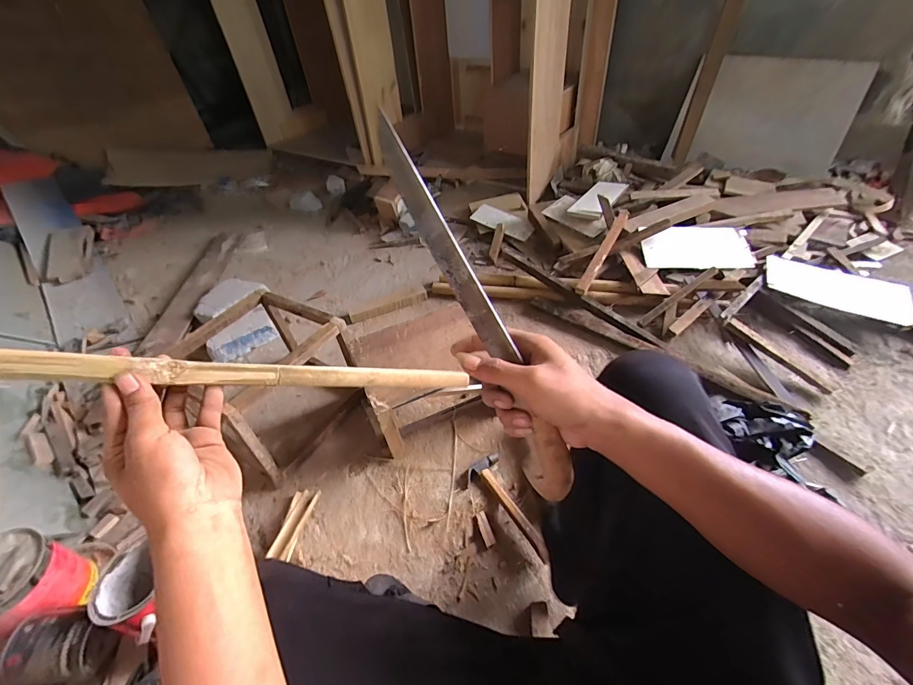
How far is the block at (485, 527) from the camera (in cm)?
84.8
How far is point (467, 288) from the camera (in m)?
0.332
